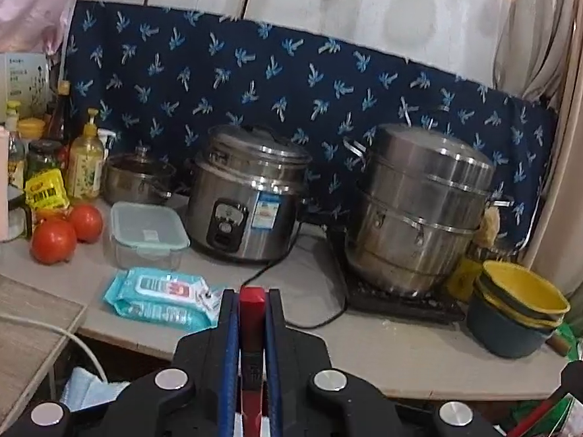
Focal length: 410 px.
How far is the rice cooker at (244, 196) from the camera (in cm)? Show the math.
Physical span ~ 23.1 cm
Opposite edges: (192, 185), (300, 208)
Span in the image = sqrt((300 - 192)**2 + (208 - 185)**2) = 110 px
Distance = focal length * physical span / span in the image = 410 * 23.1 / 110 = 86.1 cm
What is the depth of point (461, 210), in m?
0.702
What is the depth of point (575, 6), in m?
0.820
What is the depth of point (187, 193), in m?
1.064
